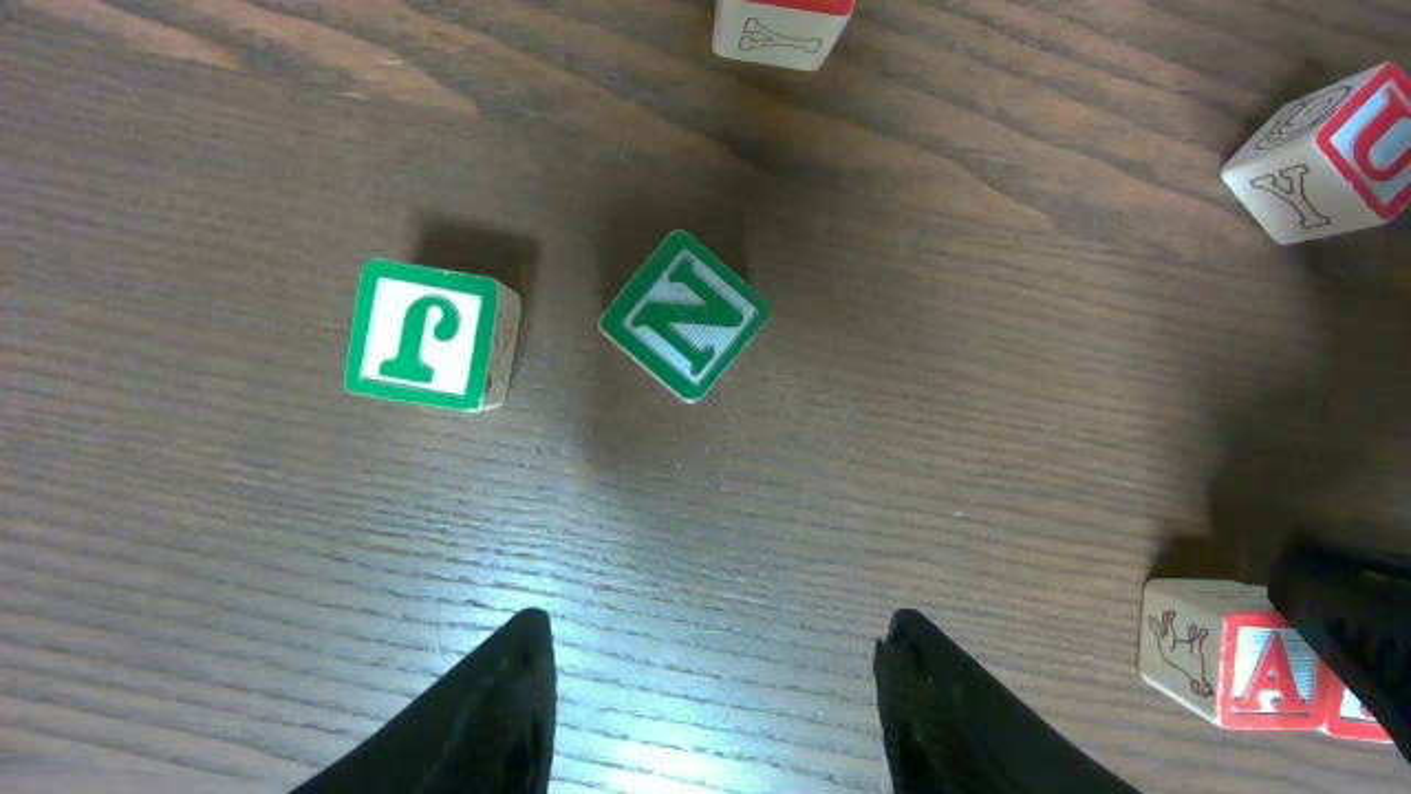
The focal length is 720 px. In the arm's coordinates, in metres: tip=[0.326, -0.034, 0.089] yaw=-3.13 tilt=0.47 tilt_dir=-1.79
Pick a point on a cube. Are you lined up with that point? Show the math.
Cube: pixel (684, 318)
Where the gripper would land: (665, 523)
Error right in the picture ≈ 0.003 m
Error up in the picture ≈ 0.052 m
Picture right, in the arm's axes = (cos(yaw), sin(yaw)) = (cos(-3.13), sin(-3.13)) = (-1.000, -0.012)
Picture up, in the arm's axes = (-sin(yaw), cos(yaw)) = (0.012, -1.000)
Move = error right · picture right + error up · picture up = 0.003 · (-1.000, -0.012) + 0.052 · (0.012, -1.000) = (-0.002, -0.052) m
Target = tip + move = (0.326, -0.034) + (-0.002, -0.052) = (0.324, -0.086) m
Distance to move = √((-0.002)² + (-0.052)²) = 0.052 m
Lined up (within 0.02 m)? 0.052 ≥ 0.02, so no
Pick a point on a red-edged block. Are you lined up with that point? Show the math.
Red-edged block: pixel (1363, 135)
Where the gripper would land: (665, 523)
Error right in the picture ≈ 0.171 m
Error up in the picture ≈ 0.102 m
Picture right, in the arm's axes = (cos(yaw), sin(yaw)) = (cos(-3.13), sin(-3.13)) = (-1.000, -0.012)
Picture up, in the arm's axes = (-sin(yaw), cos(yaw)) = (0.012, -1.000)
Move = error right · picture right + error up · picture up = 0.171 · (-1.000, -0.012) + 0.102 · (0.012, -1.000) = (-0.170, -0.104) m
Target = tip + move = (0.326, -0.034) + (-0.170, -0.104) = (0.156, -0.138) m
Distance to move = √((-0.170)² + (-0.104)²) = 0.199 m
Lined up (within 0.02 m)? 0.199 ≥ 0.02, so no
